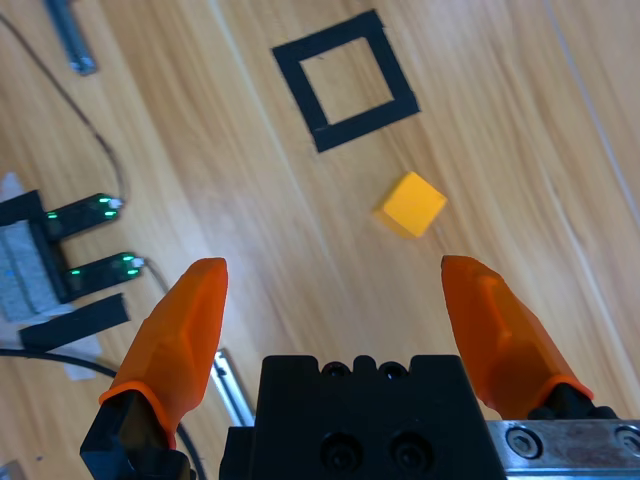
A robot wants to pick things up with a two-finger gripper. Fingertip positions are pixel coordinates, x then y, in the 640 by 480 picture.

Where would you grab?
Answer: [[376, 186], [430, 230]]

